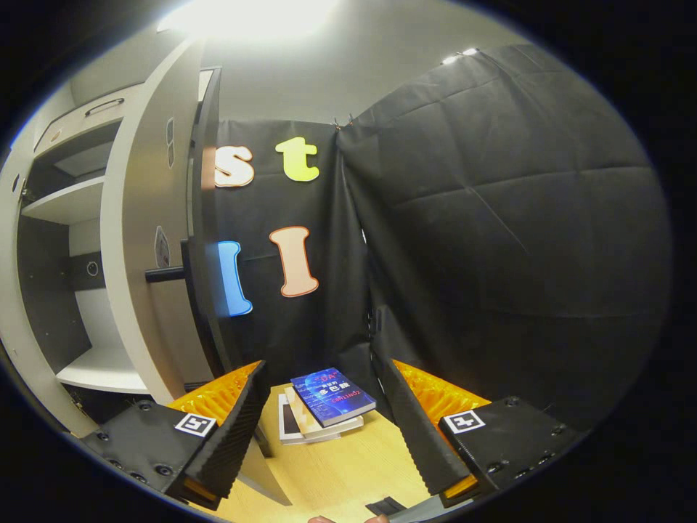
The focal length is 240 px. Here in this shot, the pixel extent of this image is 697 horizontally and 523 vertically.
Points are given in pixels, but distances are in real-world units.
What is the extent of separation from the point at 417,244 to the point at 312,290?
16.81 inches

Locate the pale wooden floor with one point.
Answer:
(331, 471)

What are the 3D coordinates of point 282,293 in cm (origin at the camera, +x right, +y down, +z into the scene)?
(-23.6, 12.8, 80.3)

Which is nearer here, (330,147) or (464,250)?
(464,250)

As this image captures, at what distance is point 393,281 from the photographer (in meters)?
0.787

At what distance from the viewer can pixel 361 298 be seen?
0.887m

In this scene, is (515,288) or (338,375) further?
(338,375)

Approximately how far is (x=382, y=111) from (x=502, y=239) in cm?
67.4

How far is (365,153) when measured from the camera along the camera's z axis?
805 mm

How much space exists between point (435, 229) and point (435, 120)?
1.254ft

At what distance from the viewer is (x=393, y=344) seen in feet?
2.665

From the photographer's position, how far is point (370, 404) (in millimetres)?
475

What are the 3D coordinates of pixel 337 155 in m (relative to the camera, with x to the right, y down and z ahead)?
(-0.037, -0.535, 0.948)

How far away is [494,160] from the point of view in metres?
0.434

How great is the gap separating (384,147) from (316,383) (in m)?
0.887

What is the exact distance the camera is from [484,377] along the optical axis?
511mm

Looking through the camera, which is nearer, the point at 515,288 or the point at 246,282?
the point at 515,288

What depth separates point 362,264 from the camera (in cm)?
89.0
